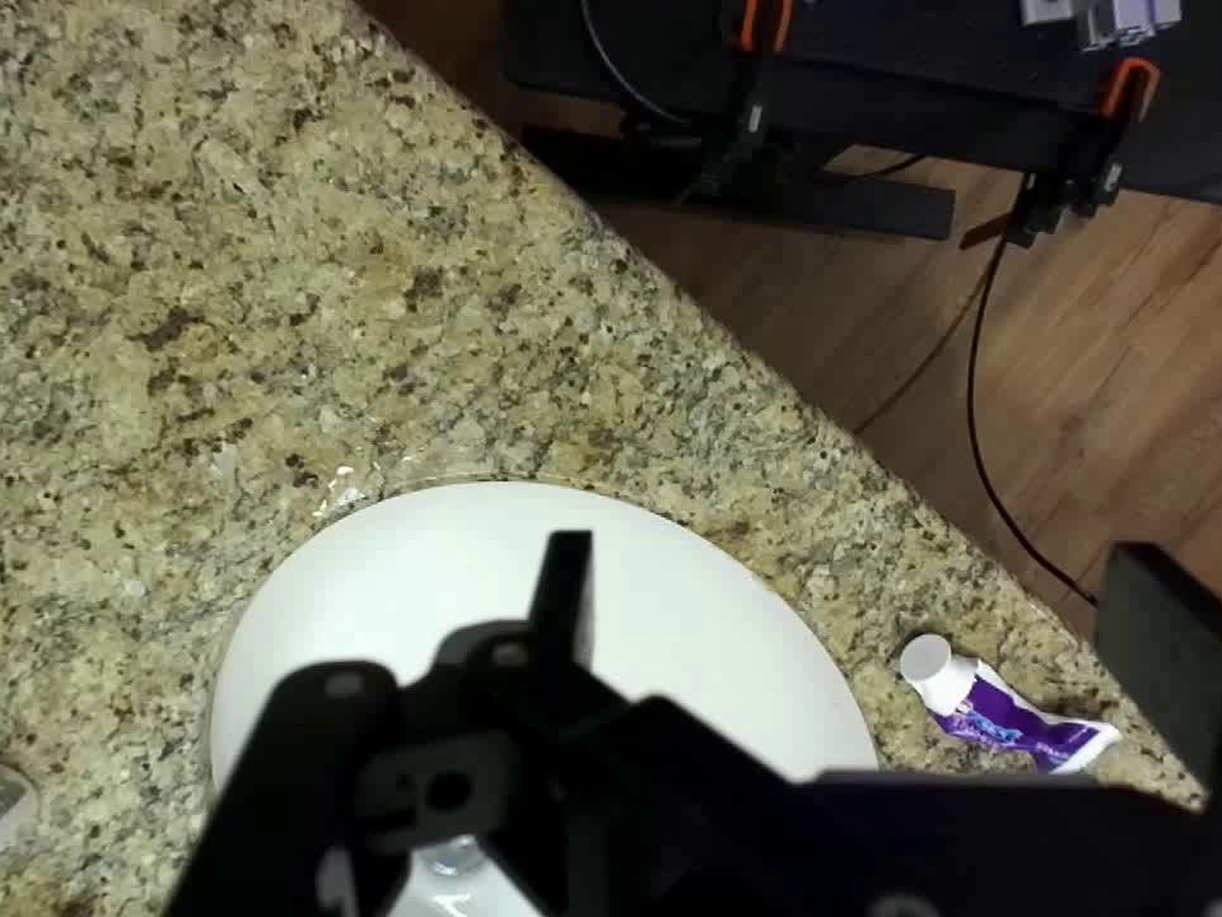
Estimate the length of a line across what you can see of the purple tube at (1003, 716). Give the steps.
Physical size ≈ 13.9 cm
Opposite edges: (896, 660), (1091, 762)
Size in pixels = √((1091 - 896)² + (762 - 660)²) = 220 px
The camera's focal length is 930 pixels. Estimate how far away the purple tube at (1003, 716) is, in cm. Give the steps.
Depth = focal length · physical size / size in pixels = 930 · 13.9 / 220 = 58.8 cm
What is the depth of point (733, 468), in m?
0.53
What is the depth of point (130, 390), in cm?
48.9
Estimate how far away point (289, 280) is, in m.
0.49
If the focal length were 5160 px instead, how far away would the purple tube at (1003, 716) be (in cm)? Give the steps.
Depth = focal length · physical size / size in pixels = 5160 · 13.9 / 220 = 326.0 cm
